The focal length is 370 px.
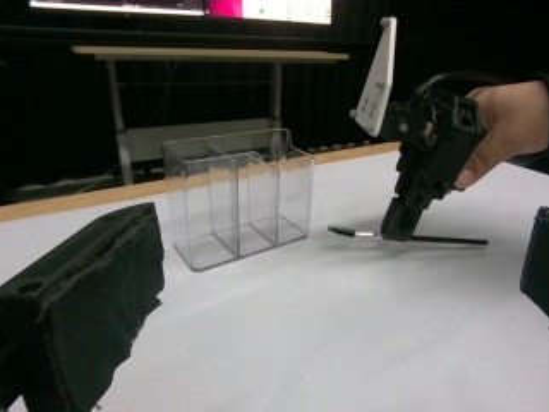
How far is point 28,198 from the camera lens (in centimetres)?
196.2

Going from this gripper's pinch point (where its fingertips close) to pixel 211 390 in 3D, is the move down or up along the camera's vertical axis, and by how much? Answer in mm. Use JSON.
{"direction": "down", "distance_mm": 102}

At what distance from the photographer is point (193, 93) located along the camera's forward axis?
2062mm

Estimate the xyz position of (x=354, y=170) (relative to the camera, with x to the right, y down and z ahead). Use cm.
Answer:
(12.8, -5.6, 58.6)

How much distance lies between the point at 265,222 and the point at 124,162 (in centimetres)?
149.3

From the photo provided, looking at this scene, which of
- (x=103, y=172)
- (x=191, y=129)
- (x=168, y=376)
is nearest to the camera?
(x=168, y=376)

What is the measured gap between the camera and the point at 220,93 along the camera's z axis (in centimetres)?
213.0

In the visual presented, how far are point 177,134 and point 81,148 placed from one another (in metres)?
0.664

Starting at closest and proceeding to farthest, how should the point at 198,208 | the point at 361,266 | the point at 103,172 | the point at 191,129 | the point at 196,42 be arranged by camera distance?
the point at 198,208 < the point at 361,266 < the point at 196,42 < the point at 191,129 < the point at 103,172

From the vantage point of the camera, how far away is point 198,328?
0.271 meters

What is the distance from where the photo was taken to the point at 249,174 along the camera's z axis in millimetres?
322

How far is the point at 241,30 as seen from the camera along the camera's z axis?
5.687 ft

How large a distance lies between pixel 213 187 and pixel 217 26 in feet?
5.279

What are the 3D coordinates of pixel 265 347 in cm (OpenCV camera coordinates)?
(-0.6, 9.6, 25.4)

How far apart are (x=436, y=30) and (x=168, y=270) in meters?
1.455

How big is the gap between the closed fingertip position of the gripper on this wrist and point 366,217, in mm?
336

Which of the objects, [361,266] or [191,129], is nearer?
[361,266]

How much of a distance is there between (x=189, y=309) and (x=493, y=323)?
0.234 meters

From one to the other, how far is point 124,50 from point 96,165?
1138mm

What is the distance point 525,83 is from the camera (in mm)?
308

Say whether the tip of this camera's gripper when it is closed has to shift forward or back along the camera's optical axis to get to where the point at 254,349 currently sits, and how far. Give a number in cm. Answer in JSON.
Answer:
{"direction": "forward", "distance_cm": 14.1}

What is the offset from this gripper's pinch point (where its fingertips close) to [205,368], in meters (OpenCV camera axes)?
(-0.063, 0.095, 0.127)

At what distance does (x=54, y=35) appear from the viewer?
3.143 feet

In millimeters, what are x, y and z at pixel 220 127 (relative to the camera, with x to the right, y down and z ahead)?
(-261, -382, 1855)

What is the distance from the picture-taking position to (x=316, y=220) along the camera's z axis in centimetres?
42.8

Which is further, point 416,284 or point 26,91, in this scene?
point 26,91
